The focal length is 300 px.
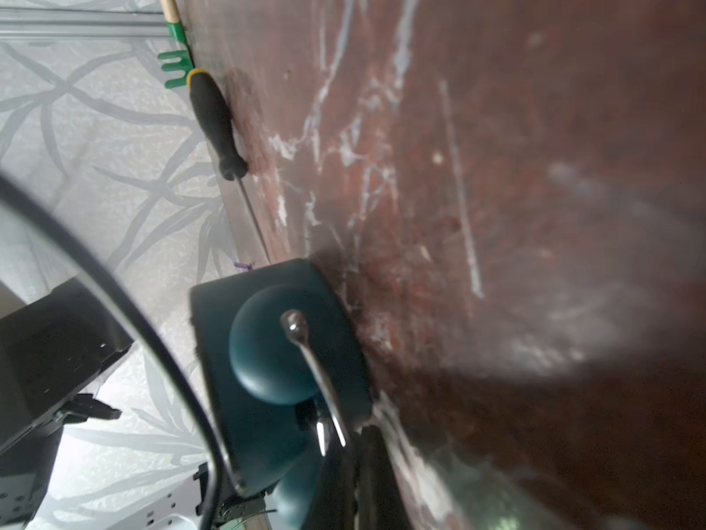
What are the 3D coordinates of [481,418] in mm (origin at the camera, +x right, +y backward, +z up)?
(27, -61, -30)

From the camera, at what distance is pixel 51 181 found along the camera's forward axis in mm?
584

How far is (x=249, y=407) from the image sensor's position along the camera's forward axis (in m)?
0.100

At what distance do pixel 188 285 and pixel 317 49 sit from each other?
735 mm

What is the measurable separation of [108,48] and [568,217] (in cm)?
85.7

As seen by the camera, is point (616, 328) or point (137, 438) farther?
point (137, 438)

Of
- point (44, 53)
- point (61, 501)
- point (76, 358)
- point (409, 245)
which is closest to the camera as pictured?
point (409, 245)

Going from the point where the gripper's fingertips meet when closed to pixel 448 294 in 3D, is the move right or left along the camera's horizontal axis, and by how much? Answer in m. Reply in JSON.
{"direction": "right", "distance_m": 0.019}

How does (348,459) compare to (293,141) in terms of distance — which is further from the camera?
(293,141)

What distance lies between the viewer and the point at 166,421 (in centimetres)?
72.3

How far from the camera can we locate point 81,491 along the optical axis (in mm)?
666

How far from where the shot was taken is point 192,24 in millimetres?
307

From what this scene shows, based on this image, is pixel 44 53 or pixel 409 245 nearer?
pixel 409 245

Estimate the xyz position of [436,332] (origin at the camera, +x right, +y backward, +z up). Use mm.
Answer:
(19, -68, -14)

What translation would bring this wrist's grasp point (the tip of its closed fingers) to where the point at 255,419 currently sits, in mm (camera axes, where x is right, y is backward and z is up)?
(-34, -6, 3)

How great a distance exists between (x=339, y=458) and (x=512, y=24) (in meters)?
0.087

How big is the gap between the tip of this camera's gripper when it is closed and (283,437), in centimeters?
2.8

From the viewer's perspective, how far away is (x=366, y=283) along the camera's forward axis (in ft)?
0.312

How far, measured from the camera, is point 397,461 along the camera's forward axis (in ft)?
0.365

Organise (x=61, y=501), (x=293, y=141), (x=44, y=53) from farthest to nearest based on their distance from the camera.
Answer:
1. (x=61, y=501)
2. (x=44, y=53)
3. (x=293, y=141)

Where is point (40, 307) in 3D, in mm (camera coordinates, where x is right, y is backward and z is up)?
(-238, -226, -30)

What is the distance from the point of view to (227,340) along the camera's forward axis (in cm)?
10.5

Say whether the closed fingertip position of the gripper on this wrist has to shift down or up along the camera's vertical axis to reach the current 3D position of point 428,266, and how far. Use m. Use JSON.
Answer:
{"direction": "up", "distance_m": 0.051}

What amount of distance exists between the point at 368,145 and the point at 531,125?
41 millimetres

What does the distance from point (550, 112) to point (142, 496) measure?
1027 millimetres

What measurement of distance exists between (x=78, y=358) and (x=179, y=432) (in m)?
0.645

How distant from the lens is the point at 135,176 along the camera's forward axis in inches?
25.14
